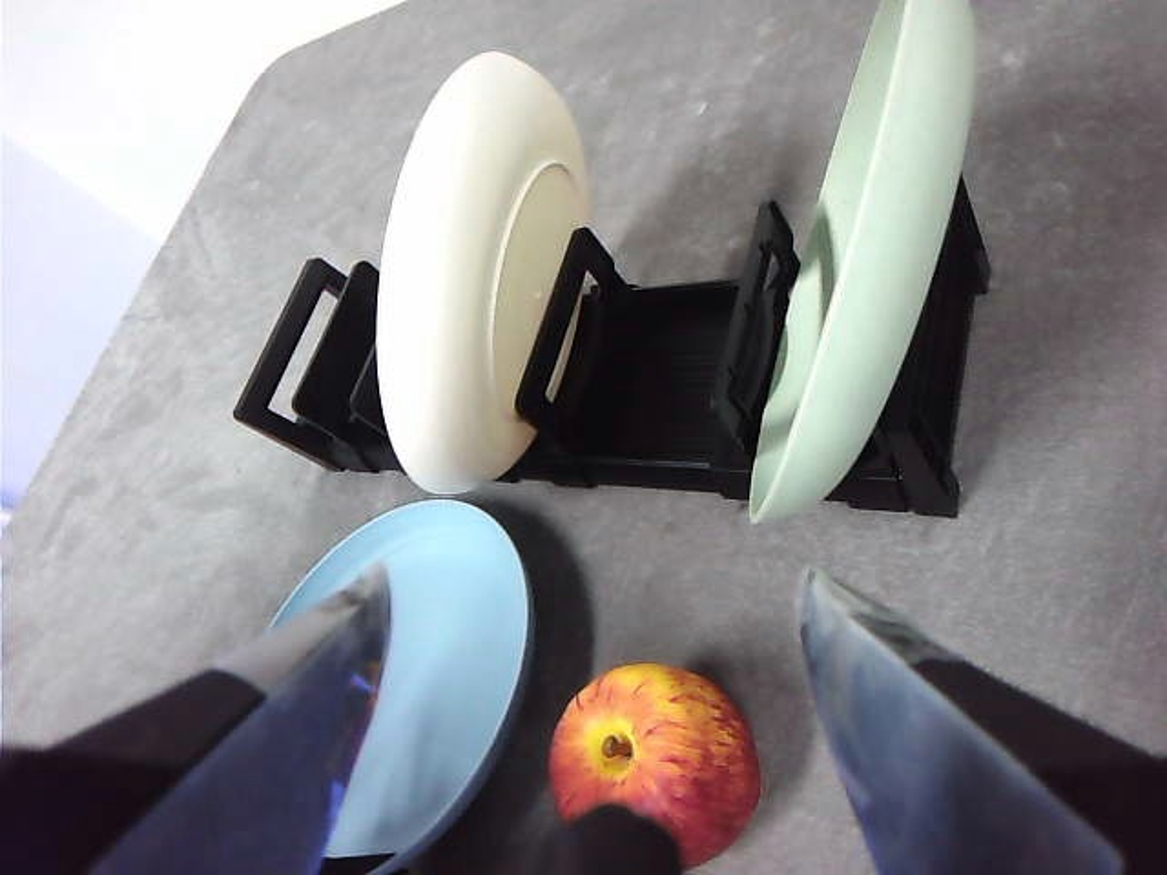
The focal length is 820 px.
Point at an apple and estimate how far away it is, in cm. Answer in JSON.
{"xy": [657, 757], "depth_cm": 27.8}
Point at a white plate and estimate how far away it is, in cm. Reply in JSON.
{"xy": [478, 274], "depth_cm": 30.9}
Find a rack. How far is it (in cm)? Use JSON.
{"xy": [639, 392], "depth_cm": 44.0}
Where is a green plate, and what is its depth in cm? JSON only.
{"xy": [859, 254], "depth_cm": 20.5}
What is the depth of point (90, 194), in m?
1.35
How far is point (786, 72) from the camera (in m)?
0.50
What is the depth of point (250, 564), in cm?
55.4
